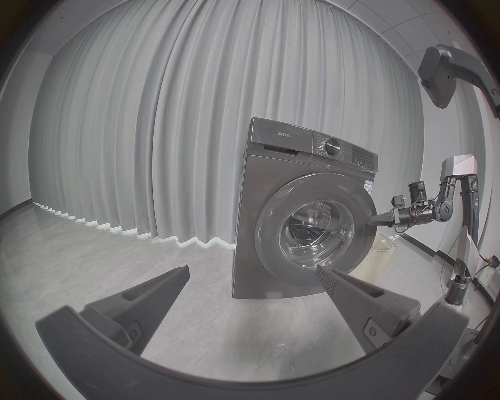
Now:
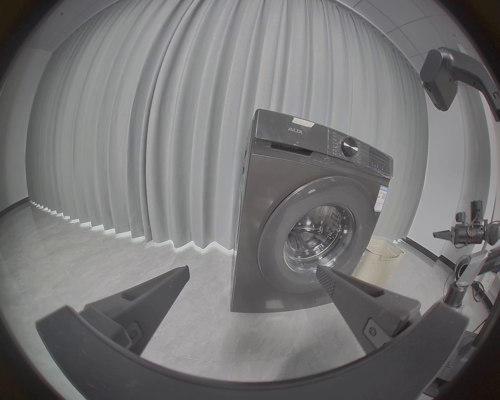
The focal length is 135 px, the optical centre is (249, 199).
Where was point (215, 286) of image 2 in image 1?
[217, 276]
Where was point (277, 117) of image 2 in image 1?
[268, 124]
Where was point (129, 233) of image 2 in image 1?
[135, 230]
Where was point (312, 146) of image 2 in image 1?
[298, 147]
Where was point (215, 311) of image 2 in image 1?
[218, 298]
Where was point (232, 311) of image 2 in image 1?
[233, 297]
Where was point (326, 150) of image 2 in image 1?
[311, 150]
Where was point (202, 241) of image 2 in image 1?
[205, 236]
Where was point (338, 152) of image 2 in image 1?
[322, 151]
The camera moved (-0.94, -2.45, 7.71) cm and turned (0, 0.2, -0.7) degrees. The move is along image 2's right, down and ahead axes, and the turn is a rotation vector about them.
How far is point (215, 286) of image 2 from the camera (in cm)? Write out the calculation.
Match in image 1: (217, 276)
Lens distortion: too large to triangulate
Estimated depth ≈ 68.6 cm
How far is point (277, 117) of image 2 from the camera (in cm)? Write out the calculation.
Match in image 1: (268, 124)
Lens distortion: too large to triangulate
Estimated depth ≈ 31.8 cm
